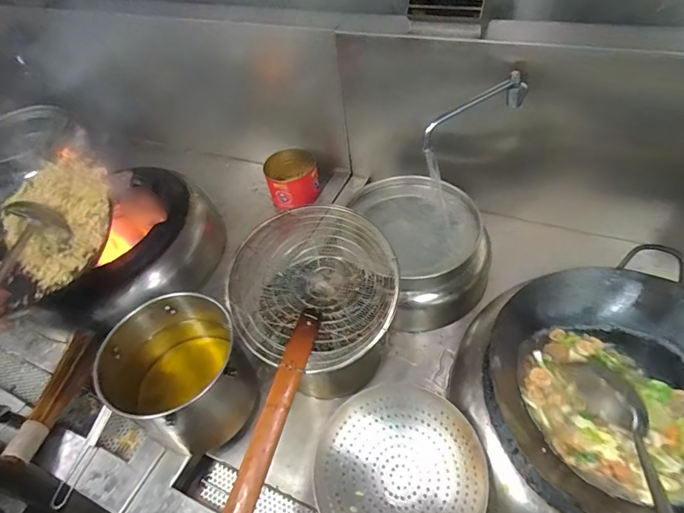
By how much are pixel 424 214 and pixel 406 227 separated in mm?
51

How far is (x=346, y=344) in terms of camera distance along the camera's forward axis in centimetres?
75.5

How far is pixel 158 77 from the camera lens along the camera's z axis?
1435mm

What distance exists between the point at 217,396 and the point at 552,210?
0.93 metres

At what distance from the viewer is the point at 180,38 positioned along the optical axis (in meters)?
1.42

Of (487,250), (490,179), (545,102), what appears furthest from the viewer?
(490,179)

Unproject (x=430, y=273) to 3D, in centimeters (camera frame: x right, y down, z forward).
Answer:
(18.2, 3.4, 89.3)

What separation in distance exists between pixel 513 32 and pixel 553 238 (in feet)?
1.69

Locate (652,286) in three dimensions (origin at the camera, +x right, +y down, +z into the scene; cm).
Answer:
(53.9, 5.2, 76.0)

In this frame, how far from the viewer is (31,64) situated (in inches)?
51.16

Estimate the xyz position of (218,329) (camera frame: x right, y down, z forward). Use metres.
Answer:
(-0.249, 0.147, 0.879)

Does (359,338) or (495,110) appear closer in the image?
(359,338)

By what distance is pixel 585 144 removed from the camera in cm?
107.6

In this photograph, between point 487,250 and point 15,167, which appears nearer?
point 487,250

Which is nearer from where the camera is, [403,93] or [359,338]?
[359,338]

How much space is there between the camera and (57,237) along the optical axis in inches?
40.67

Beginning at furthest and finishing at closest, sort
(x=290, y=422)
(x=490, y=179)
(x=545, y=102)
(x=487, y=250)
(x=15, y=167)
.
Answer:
(x=15, y=167) > (x=490, y=179) > (x=545, y=102) > (x=487, y=250) > (x=290, y=422)

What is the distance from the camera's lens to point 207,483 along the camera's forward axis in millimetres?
818

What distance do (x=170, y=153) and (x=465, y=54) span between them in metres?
1.08

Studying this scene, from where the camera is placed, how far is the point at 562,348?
76.7 centimetres

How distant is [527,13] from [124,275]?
112.7cm

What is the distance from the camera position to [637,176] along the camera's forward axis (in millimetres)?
1012

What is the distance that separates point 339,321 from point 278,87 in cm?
112.0
